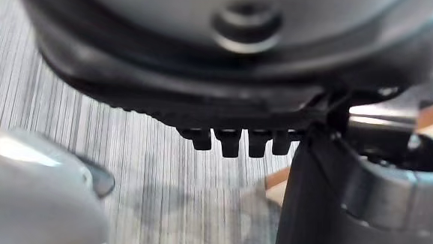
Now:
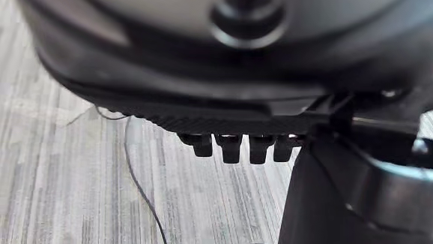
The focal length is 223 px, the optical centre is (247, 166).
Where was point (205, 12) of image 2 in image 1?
moved
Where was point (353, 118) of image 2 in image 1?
moved
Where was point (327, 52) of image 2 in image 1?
moved
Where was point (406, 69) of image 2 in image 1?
on the gripper
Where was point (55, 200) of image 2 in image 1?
out of view
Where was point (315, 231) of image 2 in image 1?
on the gripper
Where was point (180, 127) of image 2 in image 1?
on the gripper
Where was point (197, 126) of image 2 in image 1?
on the gripper
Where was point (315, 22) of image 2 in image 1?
moved
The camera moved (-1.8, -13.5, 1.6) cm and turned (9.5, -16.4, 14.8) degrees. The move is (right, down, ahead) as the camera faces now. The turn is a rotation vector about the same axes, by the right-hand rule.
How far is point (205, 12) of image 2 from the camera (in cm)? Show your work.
Same point in image 1: it moved, so can't triangulate
Estimated depth ≈ 4.5 cm
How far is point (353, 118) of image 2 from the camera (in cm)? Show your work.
Same point in image 1: it moved, so can't triangulate
Estimated depth ≈ 5.5 cm
